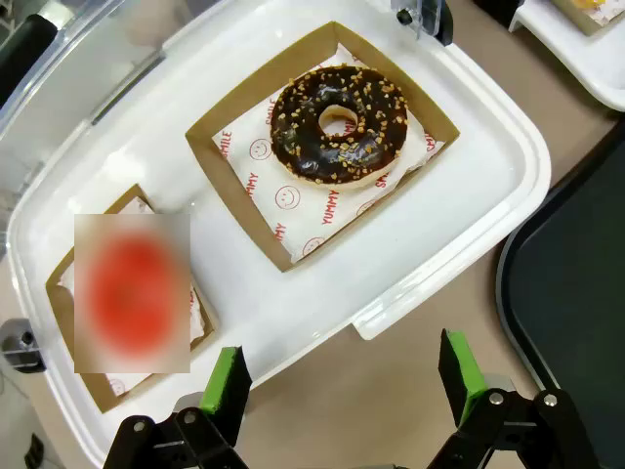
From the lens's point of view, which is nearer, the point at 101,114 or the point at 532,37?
the point at 532,37

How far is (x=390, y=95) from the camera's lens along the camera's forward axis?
0.212 meters

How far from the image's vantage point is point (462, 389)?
0.329 feet

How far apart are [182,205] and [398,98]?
0.593 ft

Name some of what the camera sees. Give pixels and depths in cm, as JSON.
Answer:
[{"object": "white tray", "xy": [469, 195], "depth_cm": 22.3}]

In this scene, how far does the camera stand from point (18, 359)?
9.07 inches

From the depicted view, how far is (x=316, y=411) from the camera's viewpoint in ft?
0.758

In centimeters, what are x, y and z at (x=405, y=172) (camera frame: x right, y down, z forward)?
(6.1, -4.4, 22.2)

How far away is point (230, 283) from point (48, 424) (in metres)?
0.305

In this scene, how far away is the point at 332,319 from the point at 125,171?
22.3 centimetres

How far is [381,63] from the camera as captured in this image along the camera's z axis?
226mm

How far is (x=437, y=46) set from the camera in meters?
0.223

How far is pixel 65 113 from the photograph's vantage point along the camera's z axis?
0.259 meters

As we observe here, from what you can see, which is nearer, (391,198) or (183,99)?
(391,198)

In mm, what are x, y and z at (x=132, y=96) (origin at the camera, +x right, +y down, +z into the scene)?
(-170, -135, 284)

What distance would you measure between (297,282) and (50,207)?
0.288 metres

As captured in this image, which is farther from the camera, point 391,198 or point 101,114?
point 101,114

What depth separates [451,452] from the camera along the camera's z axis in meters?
0.069
